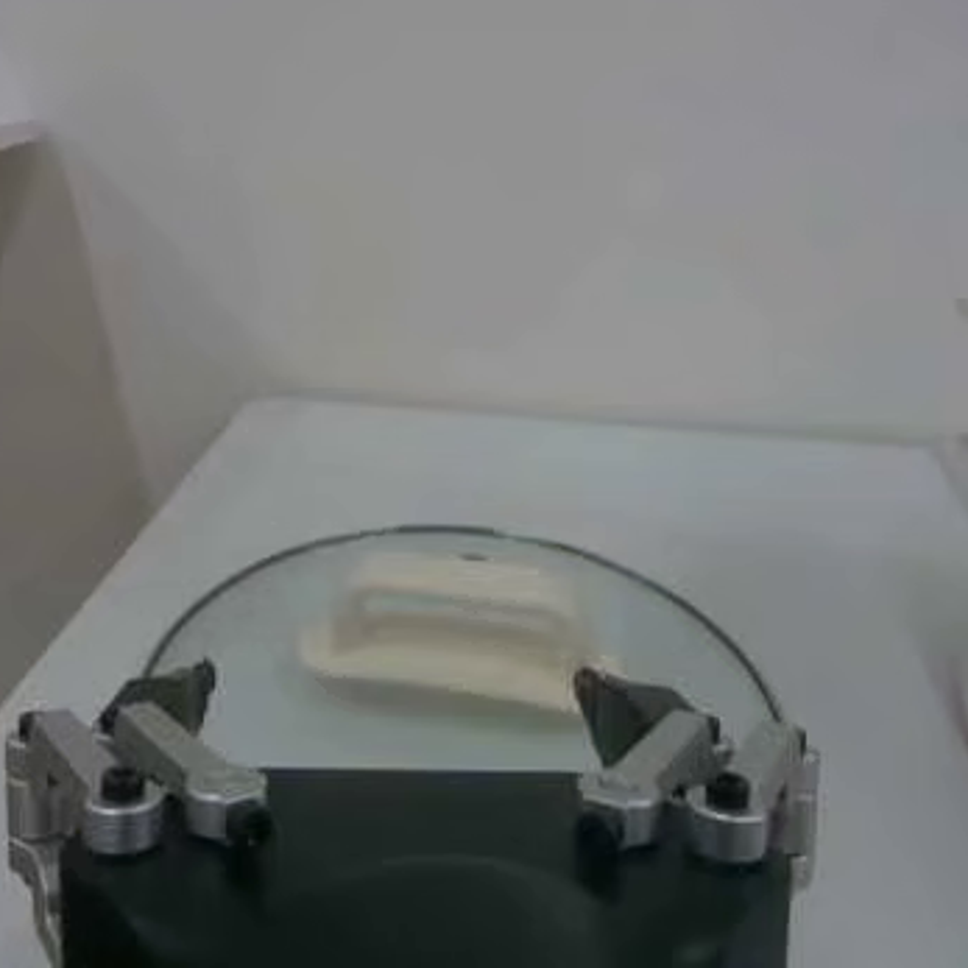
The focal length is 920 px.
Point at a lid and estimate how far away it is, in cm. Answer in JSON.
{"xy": [350, 595], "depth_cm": 39.1}
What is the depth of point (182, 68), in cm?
64.6
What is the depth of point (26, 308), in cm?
76.2
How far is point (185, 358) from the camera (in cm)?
74.7
